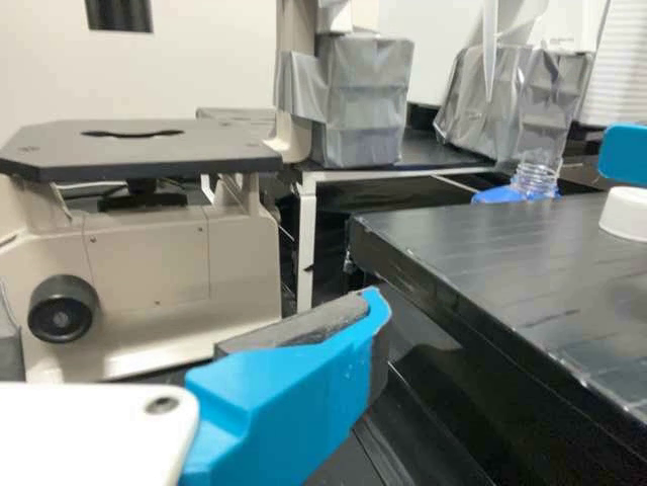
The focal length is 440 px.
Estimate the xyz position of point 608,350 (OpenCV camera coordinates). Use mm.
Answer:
(106, 40, 166)

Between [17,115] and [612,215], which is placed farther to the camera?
[17,115]

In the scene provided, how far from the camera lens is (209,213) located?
14.80 inches

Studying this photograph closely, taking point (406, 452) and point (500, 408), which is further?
point (500, 408)

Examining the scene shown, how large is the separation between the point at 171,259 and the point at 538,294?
275mm

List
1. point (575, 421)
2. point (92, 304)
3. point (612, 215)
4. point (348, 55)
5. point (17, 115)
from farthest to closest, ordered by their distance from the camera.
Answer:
point (17, 115)
point (348, 55)
point (92, 304)
point (612, 215)
point (575, 421)

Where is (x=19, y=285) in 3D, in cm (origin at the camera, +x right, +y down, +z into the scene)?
(-22.2, 3.0, 32.7)

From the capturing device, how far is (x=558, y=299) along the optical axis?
0.202m

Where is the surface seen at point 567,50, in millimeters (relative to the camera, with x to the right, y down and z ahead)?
(245, -194, 448)

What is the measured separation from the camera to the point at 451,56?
61.9cm

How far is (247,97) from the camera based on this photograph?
1001 millimetres

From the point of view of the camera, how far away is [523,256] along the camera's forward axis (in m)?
0.246

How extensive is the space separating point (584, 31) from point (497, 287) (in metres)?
0.368

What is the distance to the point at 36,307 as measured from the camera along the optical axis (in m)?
0.305

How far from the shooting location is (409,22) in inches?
26.51

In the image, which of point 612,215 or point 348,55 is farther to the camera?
point 348,55

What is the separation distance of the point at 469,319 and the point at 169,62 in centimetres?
91.8

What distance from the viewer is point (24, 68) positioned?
84.4 cm

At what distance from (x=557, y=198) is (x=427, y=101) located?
0.356 metres

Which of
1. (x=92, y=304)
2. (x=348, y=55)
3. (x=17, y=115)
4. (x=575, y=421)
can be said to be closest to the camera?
(x=575, y=421)

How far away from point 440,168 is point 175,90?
692mm

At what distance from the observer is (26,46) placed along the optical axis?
32.79 inches

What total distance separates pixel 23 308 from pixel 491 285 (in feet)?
1.075
